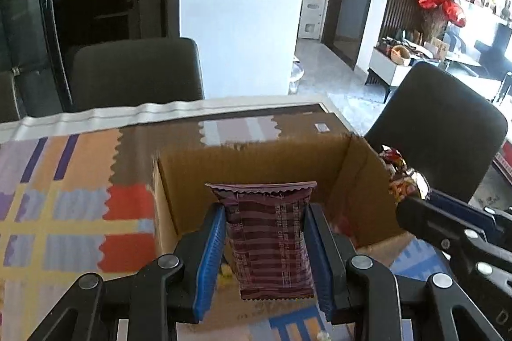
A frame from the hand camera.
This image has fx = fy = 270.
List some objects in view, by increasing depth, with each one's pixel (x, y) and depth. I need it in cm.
red candy packet: [265, 222], 12.1 cm
cardboard box: [352, 190], 34.0 cm
dark chair: [444, 130], 64.6 cm
dark chair: [132, 73], 65.4 cm

